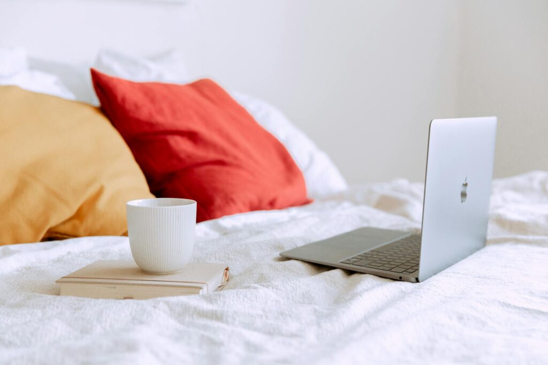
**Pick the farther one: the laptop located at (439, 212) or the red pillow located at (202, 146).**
the red pillow

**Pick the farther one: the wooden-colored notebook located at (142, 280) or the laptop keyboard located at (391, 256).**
the laptop keyboard

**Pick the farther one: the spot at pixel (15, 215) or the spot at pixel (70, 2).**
the spot at pixel (70, 2)

